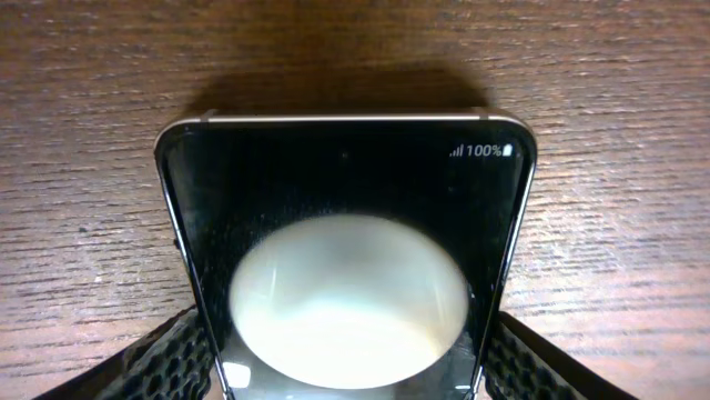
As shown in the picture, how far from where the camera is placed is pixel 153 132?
0.245 feet

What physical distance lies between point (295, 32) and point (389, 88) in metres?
0.021

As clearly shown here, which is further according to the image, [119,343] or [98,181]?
[119,343]

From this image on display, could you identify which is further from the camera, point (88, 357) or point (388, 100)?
point (88, 357)

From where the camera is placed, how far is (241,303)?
81mm

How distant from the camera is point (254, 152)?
2.60 inches

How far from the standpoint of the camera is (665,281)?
3.97 inches

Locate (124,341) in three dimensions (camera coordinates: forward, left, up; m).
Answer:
(0.100, 0.065, -0.039)

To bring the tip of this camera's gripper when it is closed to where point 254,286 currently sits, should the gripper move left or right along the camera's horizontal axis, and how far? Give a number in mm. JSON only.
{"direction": "left", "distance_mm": 21}

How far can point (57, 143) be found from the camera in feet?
0.244

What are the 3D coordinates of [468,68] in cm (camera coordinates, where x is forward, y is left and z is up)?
(7.2, -2.3, 2.7)

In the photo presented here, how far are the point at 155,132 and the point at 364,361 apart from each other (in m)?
0.071

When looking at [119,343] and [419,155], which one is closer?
[419,155]

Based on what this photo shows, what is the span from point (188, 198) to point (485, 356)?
8.0 centimetres

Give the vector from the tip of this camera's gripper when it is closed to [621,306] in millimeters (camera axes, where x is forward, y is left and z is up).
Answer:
(9, -79, 3)

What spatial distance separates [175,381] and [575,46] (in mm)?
108

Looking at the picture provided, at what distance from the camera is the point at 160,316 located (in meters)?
0.097

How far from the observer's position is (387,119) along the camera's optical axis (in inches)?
2.58

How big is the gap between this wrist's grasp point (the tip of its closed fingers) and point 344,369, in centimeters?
1.0

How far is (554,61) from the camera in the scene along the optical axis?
72mm

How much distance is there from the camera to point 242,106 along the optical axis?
7.2 centimetres

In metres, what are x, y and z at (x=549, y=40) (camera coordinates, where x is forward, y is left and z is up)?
(0.071, -0.038, 0.032)

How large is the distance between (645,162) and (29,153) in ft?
0.450

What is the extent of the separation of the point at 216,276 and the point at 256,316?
13mm

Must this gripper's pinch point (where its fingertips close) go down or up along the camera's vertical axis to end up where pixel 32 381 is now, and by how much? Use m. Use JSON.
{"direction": "down", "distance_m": 0.020}
